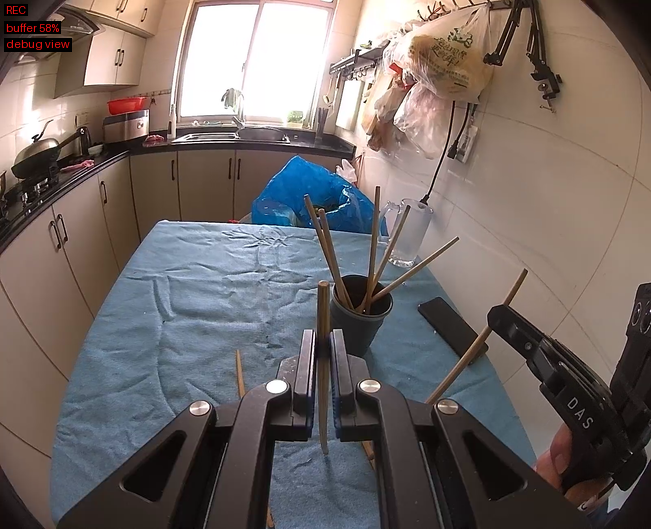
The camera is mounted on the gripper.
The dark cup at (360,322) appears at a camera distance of 298 millimeters.
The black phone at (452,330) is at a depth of 430 millimeters.
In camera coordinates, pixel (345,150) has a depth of 1430 millimeters.
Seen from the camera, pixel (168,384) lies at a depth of 252 millimeters.
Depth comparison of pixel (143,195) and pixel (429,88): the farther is pixel (143,195).
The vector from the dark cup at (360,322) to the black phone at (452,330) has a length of 248 millimeters.
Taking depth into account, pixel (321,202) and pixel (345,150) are 731 millimeters apart.
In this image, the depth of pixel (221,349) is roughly 320 millimeters.
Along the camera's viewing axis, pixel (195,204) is 1404 millimeters out.
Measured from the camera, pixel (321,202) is 913 millimeters away.
